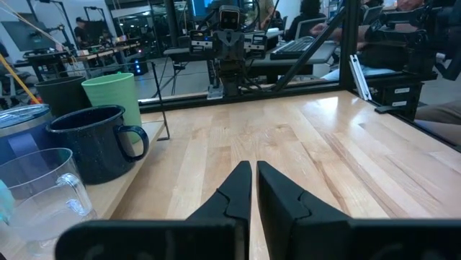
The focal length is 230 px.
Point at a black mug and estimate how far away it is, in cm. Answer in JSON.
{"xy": [88, 131], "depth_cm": 29.3}
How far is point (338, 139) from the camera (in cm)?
46.0
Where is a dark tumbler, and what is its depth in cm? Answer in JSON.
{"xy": [61, 92], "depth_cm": 38.2}
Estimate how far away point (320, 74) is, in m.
0.906
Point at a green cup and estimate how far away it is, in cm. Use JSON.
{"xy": [111, 89], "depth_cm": 37.9}
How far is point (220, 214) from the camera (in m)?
0.060
